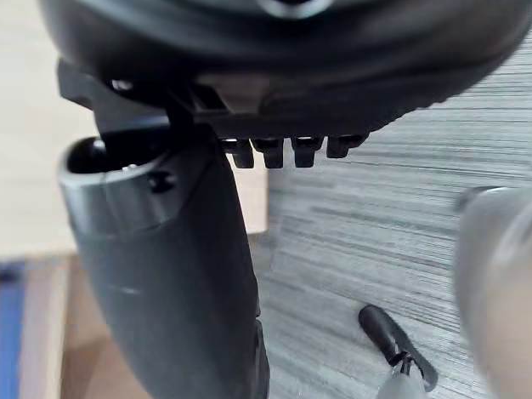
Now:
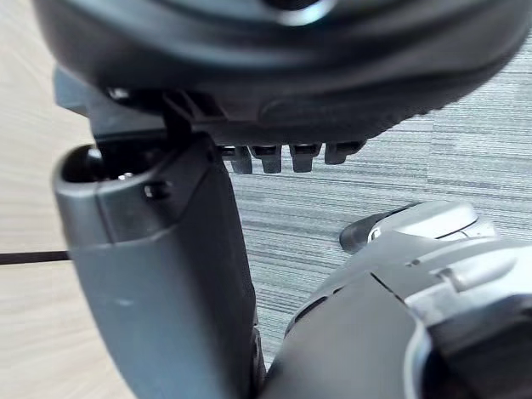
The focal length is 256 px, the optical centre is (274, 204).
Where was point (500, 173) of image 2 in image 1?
out of view
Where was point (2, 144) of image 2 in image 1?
hidden
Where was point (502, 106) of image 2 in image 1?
out of view
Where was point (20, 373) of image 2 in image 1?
hidden
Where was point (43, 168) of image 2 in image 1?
hidden
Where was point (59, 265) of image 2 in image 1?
hidden
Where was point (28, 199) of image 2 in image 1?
hidden
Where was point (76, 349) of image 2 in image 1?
hidden
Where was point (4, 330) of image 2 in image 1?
hidden
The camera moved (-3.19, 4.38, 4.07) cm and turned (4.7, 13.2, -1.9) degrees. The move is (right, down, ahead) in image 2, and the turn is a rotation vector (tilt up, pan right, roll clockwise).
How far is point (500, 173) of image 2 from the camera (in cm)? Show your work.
Match in image 1: out of view, so can't triangulate
Estimated depth ≈ 50.0 cm
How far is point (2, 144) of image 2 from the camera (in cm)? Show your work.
Match in image 1: hidden, so can't triangulate
Estimated depth ≈ 31.9 cm
